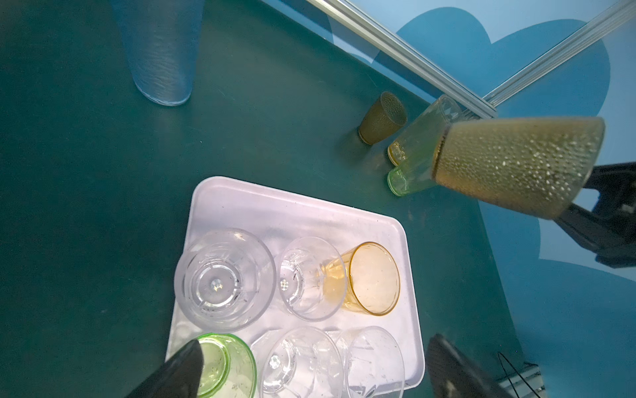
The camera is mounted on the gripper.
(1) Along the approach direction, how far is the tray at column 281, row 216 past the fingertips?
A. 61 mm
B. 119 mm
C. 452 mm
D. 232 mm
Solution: D
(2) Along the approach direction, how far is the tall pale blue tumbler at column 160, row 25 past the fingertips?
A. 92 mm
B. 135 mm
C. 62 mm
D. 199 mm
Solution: D
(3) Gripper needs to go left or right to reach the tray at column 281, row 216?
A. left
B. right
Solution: A
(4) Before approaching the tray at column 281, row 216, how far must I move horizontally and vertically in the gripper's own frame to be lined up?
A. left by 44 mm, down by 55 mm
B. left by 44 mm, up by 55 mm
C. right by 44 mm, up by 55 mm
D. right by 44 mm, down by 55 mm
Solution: A
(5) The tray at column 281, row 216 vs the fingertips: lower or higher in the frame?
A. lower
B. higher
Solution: B
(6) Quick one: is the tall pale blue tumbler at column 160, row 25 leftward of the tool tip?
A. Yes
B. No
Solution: A
